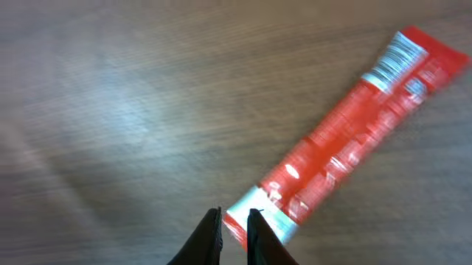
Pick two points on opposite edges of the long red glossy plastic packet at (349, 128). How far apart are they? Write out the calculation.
Actual size ≈ 15.9 cm
Edge pixels: (237, 239), (439, 42)
Size in the image = √((439 - 237)² + (239 - 42)²) = 282 px
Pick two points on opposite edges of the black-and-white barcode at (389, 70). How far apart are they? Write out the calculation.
Actual size ≈ 3.1 cm
Edge pixels: (377, 87), (413, 42)
Size in the image = √((413 - 377)² + (87 - 42)²) = 58 px
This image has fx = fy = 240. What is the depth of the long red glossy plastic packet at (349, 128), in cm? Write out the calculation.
Distance from the camera = focal length · actual size / size in the image = 240 · 15.9 / 282 = 13.5 cm
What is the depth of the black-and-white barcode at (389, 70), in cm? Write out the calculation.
Distance from the camera = focal length · actual size / size in the image = 240 · 3.1 / 58 = 12.8 cm
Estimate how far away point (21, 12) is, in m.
0.184
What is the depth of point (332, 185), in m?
0.136
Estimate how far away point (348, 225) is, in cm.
13.6
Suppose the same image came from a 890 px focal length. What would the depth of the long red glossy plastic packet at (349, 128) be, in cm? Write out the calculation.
Distance from the camera = focal length · actual size / size in the image = 890 · 15.9 / 282 = 50.2 cm
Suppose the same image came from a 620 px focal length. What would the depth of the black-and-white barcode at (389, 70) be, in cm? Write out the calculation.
Distance from the camera = focal length · actual size / size in the image = 620 · 3.1 / 58 = 33.1 cm
